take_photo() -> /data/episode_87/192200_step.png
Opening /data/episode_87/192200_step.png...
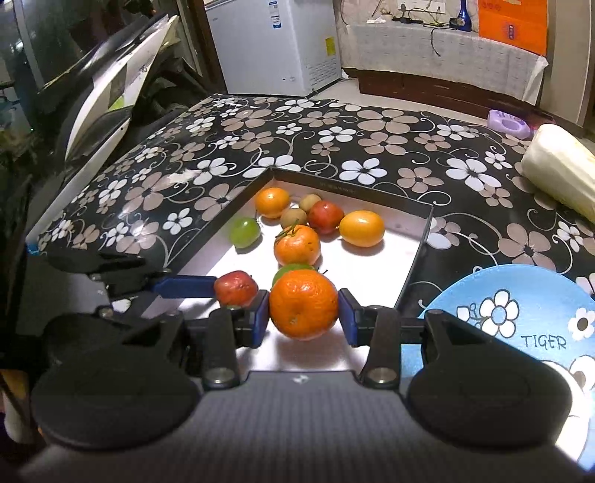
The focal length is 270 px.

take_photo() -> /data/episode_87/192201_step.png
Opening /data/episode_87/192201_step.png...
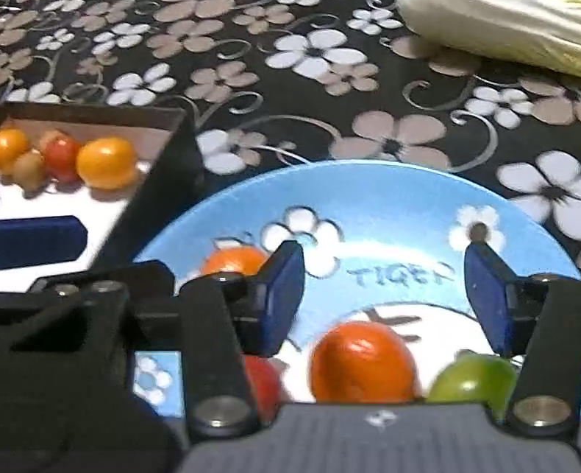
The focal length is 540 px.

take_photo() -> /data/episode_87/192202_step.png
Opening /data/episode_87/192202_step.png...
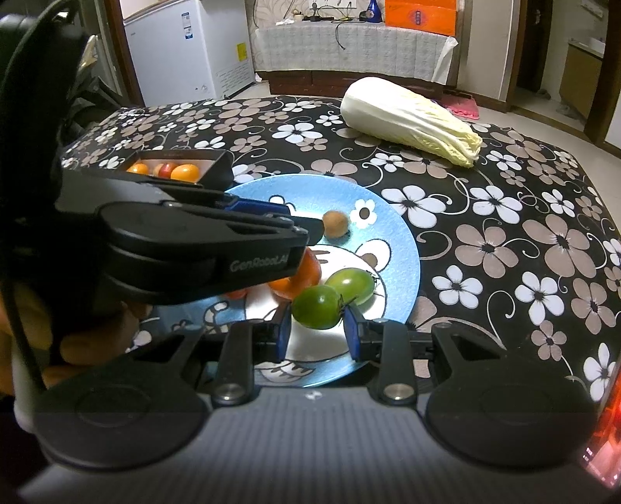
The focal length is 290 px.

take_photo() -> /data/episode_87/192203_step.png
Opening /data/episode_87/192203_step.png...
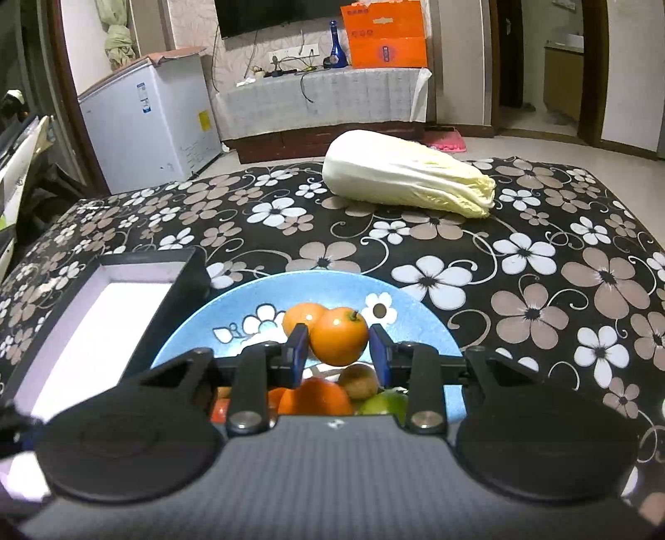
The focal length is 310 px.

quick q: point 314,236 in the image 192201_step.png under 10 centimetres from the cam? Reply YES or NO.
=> NO.
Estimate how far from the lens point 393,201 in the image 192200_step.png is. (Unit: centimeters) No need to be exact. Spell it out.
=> Twenty-three centimetres.
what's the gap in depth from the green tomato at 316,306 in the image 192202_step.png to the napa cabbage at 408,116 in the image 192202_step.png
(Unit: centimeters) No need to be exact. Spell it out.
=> Twenty centimetres.
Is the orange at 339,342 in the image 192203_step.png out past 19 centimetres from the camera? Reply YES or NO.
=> NO.
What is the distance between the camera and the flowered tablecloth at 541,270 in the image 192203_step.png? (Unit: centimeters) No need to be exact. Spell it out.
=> Twenty-five centimetres.
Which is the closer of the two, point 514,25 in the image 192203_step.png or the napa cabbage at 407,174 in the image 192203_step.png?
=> The napa cabbage at 407,174 in the image 192203_step.png.
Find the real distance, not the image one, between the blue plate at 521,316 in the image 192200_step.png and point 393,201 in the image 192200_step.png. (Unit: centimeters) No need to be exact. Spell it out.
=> Fifteen centimetres.
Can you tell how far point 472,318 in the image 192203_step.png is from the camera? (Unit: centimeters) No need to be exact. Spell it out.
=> Twenty-two centimetres.
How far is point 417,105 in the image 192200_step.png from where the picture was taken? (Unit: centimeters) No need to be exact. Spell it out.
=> One hundred forty-nine centimetres.
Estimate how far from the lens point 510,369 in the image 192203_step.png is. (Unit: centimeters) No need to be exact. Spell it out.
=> Seven centimetres.
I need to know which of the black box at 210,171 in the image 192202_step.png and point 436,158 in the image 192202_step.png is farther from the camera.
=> Point 436,158 in the image 192202_step.png.
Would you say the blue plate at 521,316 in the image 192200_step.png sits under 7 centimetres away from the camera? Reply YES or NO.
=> NO.
